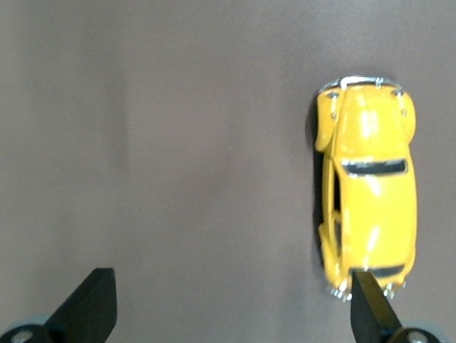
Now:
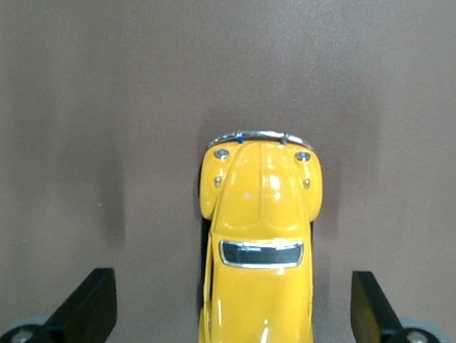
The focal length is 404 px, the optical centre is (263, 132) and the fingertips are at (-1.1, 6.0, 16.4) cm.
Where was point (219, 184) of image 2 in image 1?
[334, 118]
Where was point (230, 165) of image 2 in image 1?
[341, 103]
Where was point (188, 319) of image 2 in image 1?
[308, 238]
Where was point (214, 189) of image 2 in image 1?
[331, 122]
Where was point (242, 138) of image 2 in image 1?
[344, 83]
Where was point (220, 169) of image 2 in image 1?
[333, 107]
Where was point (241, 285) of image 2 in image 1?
[364, 191]
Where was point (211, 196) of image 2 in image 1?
[328, 129]
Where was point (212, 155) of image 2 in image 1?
[325, 97]
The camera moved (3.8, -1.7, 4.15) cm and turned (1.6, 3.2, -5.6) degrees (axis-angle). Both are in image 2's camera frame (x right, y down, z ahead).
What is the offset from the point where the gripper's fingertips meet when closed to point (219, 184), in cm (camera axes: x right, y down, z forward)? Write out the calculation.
Match in image 1: (334, 118)
Lens distortion: small
With the camera's turn undone = (334, 118) rotated by (-1.6, -3.2, 5.6) degrees = (311, 135)
Parallax in x = 311 - 219 = 92 px
Pixels from centre = 311 - 263 = 48 px
Depth = (focal length · move right - pixels from centre · move ahead) / parallax = (404 · 3.8 - 48 · 4.15) / 92 = (1535.2 - 199.2) / 92 = 1336 / 92 = 14.5 cm
Right of the camera = (x - centre x) · depth / focal length = (219 - 263) · 14.5 / 404 = -1.6 cm
Down from the camera = (y - centre y) · depth / focal length = (184 - 132) · 14.5 / 404 = 1.9 cm
Offset = (right, down, depth) - fingertips = (-1.6, 1.9, 14.5) - (-1.1, 6.0, 16.4) = (-0.5, -4.1, -1.9) cm
If I closed now, would that point be between the fingertips? no
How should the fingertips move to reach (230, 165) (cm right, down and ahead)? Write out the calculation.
Match in image 1: (341, 103)
Lens distortion: small
With the camera's turn undone = (341, 103) rotated by (-1.6, -3.2, 5.6) degrees = (320, 121)
Parallax in x = 320 - 230 = 90 px
Pixels from centre = 320 - 263 = 57 px
Depth = (focal length · move right - pixels from centre · move ahead) / parallax = (404 · 3.8 - 57 · 4.15) / 90 = (1535.2 - 236.55) / 90 = 1298.65 / 90 = 14.4 cm
Right of the camera = (x - centre x) · depth / focal length = (230 - 263) · 14.4 / 404 = -1.2 cm
Down from the camera = (y - centre y) · depth / focal length = (165 - 132) · 14.4 / 404 = 1.2 cm
Offset = (right, down, depth) - fingertips = (-1.2, 1.2, 14.4) - (-1.1, 6.0, 16.4) = (-0.1, -4.8, -2.0) cm
If I closed now, would that point be between the fingertips? no
